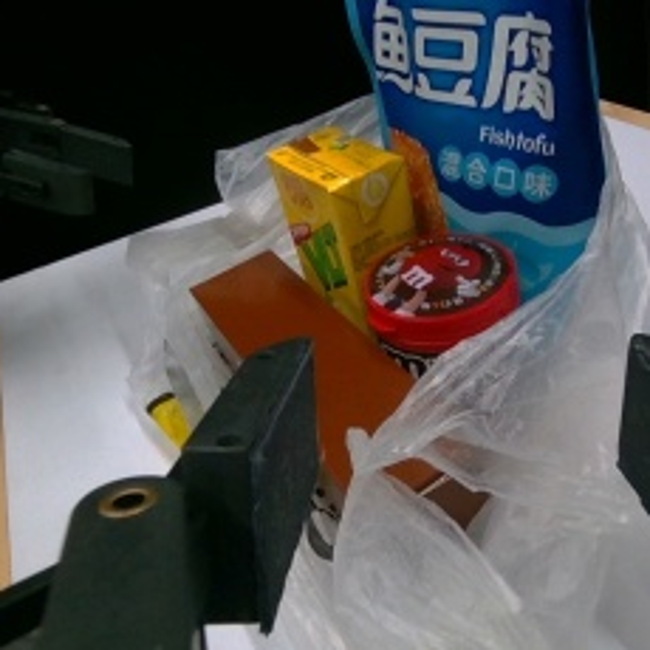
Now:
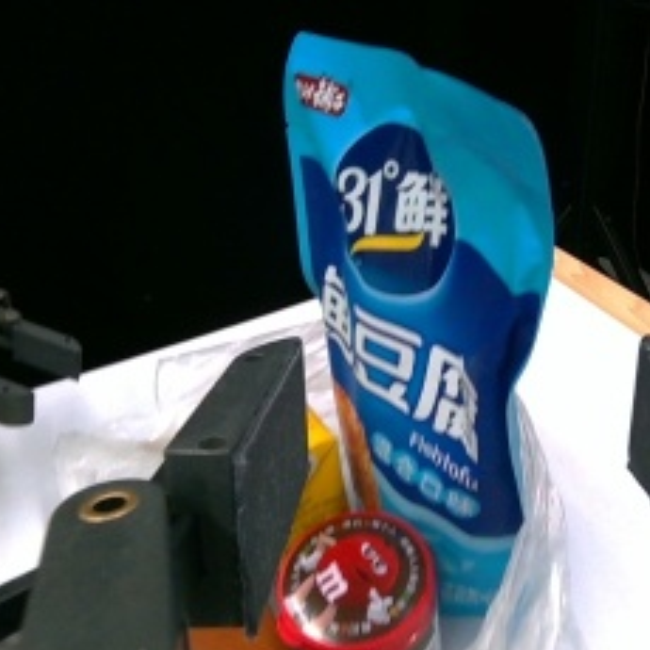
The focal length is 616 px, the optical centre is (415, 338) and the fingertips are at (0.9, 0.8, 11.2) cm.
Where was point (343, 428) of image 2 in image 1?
[405, 167]
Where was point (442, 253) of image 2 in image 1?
out of view
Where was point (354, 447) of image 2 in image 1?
[419, 187]
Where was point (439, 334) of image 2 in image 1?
[504, 3]
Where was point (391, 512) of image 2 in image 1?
[463, 232]
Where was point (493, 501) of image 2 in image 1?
[571, 168]
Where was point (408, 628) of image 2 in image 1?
[497, 302]
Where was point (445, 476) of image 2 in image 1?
[519, 155]
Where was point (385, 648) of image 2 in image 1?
[475, 316]
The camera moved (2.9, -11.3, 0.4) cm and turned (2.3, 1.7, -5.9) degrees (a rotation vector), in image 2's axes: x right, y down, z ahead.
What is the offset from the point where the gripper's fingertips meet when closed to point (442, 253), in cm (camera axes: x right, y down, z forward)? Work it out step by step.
Same point in image 1: out of view, so can't triangulate
Depth: about 21.3 cm
Right of the camera = (x - centre x) * depth / focal length = (442 - 415) * 21.3 / 616 = 0.9 cm
Down from the camera = (y - centre y) * depth / focal length = (253 - 338) * 21.3 / 616 = -2.9 cm
From the fingertips = (right, down, depth) - fingertips = (0.9, -2.9, 21.3) - (0.9, 0.8, 11.2) = (0.0, -3.7, 10.1) cm
Is that point where the fingertips would close? no
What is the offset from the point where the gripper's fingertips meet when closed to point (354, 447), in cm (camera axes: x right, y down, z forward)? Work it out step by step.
Same point in image 1: (419, 187)
Lens distortion: small
Corrected for the turn = (419, 187) rotated by (-2.3, -1.7, 5.9) degrees = (415, 213)
Shift in y = 213 - 447 = -234 px
Pixels from centre = 213 - 338 = -125 px
Depth = (focal length * move down - pixels from centre * move ahead) / shift = (616 * (-11.3) - (-125) * 0.4) / (-234) = (-6960.8 - (-50)) / (-234) = -6910.8 / (-234) = 29.5 cm
Right of the camera = (x - centre x) * depth / focal length = (354 - 415) * 29.5 / 616 = -2.9 cm
Down from the camera = (y - centre y) * depth / focal length = (447 - 338) * 29.5 / 616 = 5.2 cm
From the fingertips = (right, down, depth) - fingertips = (-2.9, 5.2, 29.5) - (0.9, 0.8, 11.2) = (-3.8, 4.4, 18.3) cm
Is that point where the fingertips would close? no
